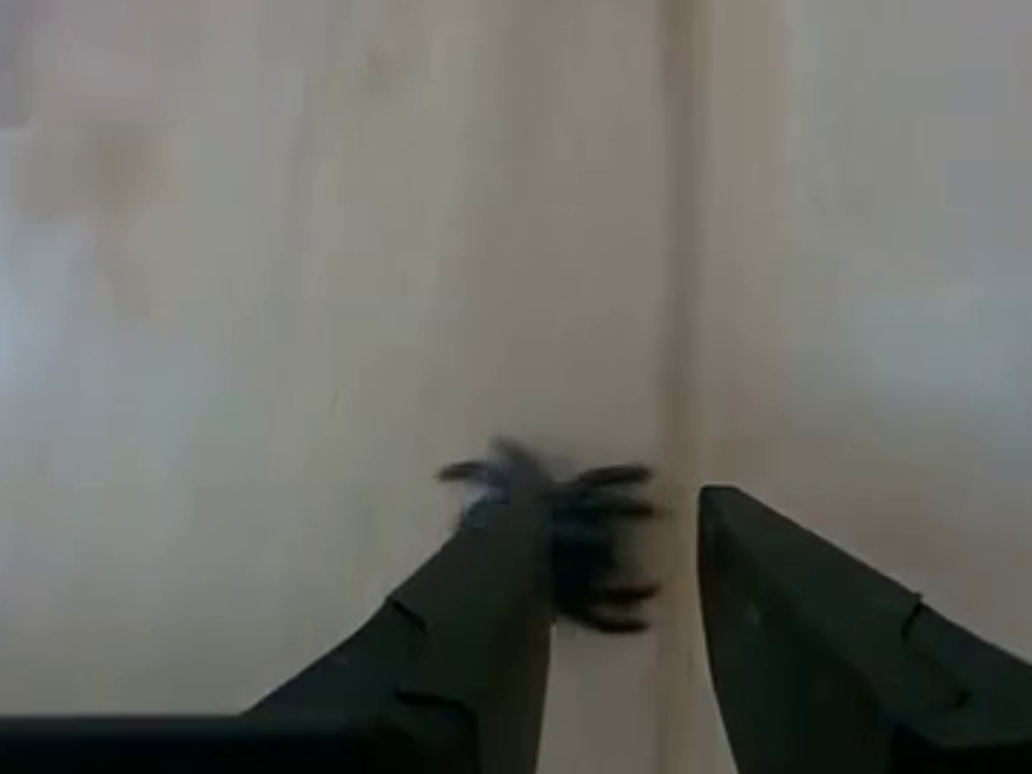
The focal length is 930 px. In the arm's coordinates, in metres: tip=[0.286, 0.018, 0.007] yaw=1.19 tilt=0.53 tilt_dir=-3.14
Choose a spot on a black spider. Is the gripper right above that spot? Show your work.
Black spider: pixel (594, 508)
Going straight down, the gripper lands at: (642, 521)
Gap right in the image ≈ -0.007 m
Gap up in the image ≈ 0.001 m
Image right, in the arm's axes = (cos(yaw), sin(yaw)) = (cos(1.19), sin(1.19)) = (0.372, 0.928)
Image up, in the arm's axes = (-sin(yaw), cos(yaw)) = (-0.928, 0.372)
Move = gap right × image right + gap up × image up = -0.007 × (0.372, 0.928) + 0.001 × (-0.928, 0.372) = (-0.004, -0.006) m
New position = tip + move = (0.286, 0.018) + (-0.004, -0.006) = (0.282, 0.012) m
Length of the move = √((-0.004)² + (-0.006)²) = 0.007 m
Lined up (within 0.02 m)? 0.007 < 0.02, so yes
